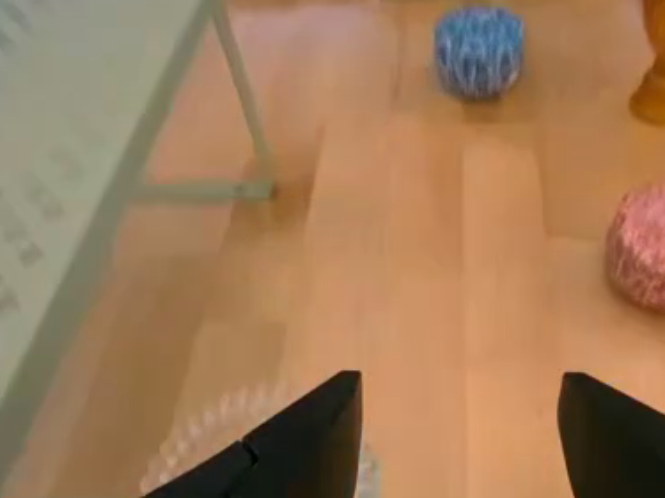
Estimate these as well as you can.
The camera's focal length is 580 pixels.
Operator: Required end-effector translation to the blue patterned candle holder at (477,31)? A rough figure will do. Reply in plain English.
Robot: Move 0.04 meters to the right, 0.09 meters up and 0.33 meters forward.
